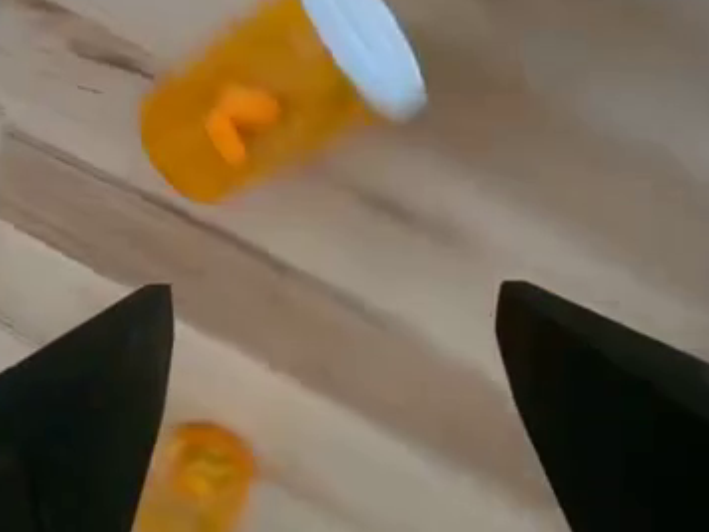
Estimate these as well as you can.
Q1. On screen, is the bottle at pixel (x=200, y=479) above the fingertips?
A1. No.

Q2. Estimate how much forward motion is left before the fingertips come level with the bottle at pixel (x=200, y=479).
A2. In the gripper's forward direction, the gap from the tips to the bottle at pixel (x=200, y=479) measures 105 mm.

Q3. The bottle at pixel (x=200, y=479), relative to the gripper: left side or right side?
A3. For alignment with the bottle at pixel (x=200, y=479), the direction of travel is left.

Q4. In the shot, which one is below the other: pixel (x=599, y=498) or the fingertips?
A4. Pixel (x=599, y=498) appears below the fingertips in the shot.

